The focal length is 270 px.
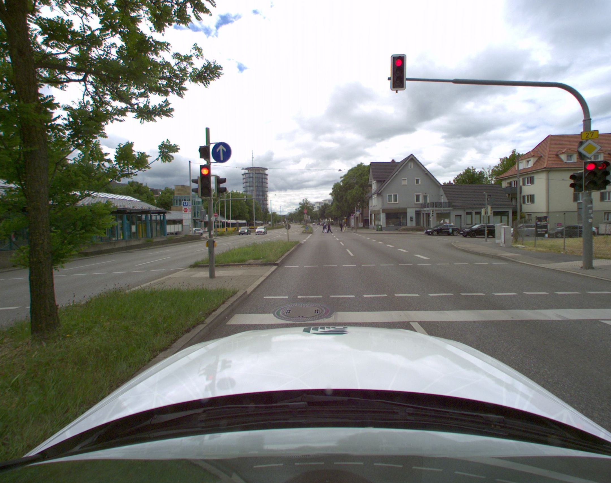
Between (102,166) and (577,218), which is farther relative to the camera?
(577,218)

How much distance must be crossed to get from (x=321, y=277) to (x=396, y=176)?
127ft

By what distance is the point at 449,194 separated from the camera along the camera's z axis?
39698 mm

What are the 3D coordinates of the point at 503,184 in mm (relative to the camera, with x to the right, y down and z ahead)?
(35332, -9949, 45918)

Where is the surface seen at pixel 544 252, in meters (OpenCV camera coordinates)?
(10.22, 0.46, 11.11)

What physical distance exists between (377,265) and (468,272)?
9.43 ft

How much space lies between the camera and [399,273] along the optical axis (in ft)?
27.3

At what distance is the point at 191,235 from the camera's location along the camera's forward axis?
115 ft

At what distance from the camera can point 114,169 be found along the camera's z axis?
4.15m

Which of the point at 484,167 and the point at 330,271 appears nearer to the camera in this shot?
the point at 330,271

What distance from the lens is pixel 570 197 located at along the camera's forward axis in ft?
121

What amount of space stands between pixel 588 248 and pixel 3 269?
1019 inches

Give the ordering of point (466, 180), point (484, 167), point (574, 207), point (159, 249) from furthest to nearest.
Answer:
point (484, 167) → point (466, 180) → point (574, 207) → point (159, 249)

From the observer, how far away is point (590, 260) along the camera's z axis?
28.9 ft

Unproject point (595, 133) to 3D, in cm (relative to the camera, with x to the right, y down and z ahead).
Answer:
(864, -315, 744)

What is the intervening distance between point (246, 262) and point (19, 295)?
5734mm

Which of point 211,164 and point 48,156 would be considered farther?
point 211,164

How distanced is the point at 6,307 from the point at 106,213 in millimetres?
4674

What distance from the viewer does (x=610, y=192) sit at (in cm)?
3653

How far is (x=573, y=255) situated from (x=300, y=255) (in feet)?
36.0

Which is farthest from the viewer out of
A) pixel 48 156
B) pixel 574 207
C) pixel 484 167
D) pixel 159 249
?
pixel 484 167

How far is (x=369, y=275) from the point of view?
8083mm

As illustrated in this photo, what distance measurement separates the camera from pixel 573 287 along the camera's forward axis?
5990mm
